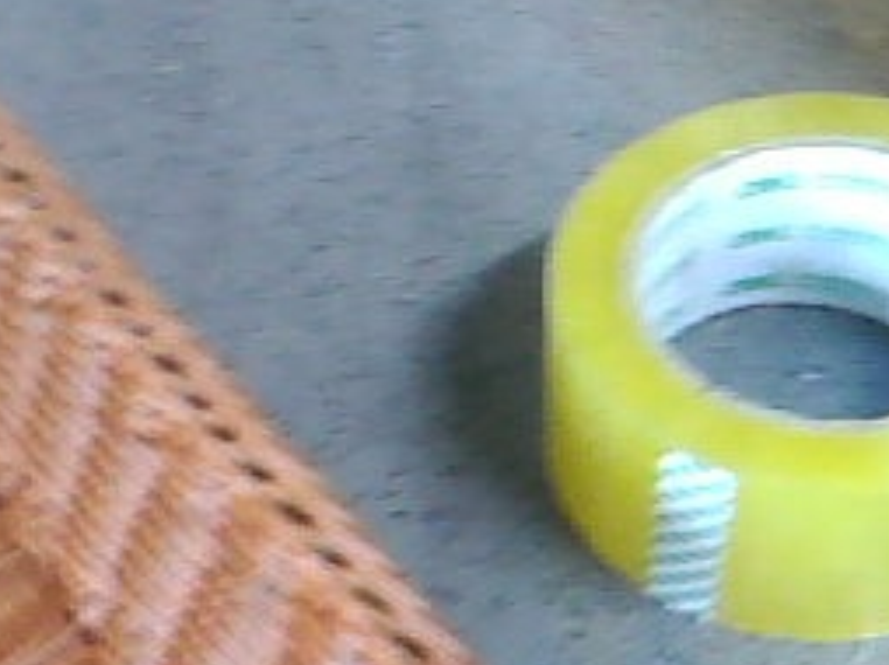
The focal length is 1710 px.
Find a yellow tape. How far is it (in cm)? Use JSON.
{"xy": [771, 523], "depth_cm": 31.6}
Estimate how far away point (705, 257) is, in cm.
37.8
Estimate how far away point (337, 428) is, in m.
0.383
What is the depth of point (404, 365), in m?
0.393
